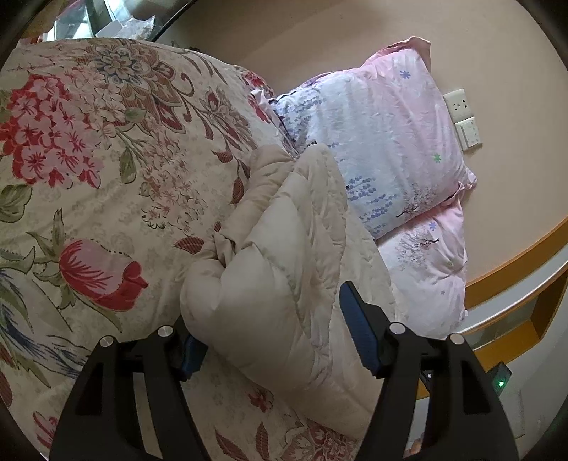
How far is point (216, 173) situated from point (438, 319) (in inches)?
27.32

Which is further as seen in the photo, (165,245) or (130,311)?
(165,245)

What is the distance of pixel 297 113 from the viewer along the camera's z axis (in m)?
0.37

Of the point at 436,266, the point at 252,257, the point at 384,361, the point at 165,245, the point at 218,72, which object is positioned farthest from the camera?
the point at 436,266

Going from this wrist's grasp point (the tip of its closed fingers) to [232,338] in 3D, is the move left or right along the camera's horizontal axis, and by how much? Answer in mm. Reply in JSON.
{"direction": "left", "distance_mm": 18}

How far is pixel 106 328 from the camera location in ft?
0.20

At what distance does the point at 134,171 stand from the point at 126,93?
67 mm

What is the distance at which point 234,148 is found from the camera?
0.699ft

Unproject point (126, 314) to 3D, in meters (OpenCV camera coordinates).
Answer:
(-0.068, 0.036, 0.072)

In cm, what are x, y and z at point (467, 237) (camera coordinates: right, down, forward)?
(59.7, 1.9, 52.1)

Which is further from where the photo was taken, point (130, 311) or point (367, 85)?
point (367, 85)

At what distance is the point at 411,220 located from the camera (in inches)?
18.89

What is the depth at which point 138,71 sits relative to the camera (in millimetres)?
109

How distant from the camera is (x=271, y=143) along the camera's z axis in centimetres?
31.0

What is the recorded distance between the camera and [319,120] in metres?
0.37

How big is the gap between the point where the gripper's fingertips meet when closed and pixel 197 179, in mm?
98

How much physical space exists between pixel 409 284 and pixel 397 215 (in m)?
0.19

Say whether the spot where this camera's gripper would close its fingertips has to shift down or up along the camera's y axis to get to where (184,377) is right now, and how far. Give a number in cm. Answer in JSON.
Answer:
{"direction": "down", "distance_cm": 1.8}

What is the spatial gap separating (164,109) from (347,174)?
0.35 metres

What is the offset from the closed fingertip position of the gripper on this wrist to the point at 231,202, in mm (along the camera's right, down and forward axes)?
(-42, -59, 43)

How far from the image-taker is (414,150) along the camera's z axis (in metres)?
0.37

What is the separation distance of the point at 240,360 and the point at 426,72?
583mm

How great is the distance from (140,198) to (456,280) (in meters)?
0.75

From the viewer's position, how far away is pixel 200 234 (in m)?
0.13

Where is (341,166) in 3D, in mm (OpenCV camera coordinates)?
(112, -125, 396)

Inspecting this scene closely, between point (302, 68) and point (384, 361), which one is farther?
point (302, 68)

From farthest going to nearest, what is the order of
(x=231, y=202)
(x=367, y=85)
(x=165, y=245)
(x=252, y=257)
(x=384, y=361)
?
(x=367, y=85)
(x=231, y=202)
(x=165, y=245)
(x=252, y=257)
(x=384, y=361)
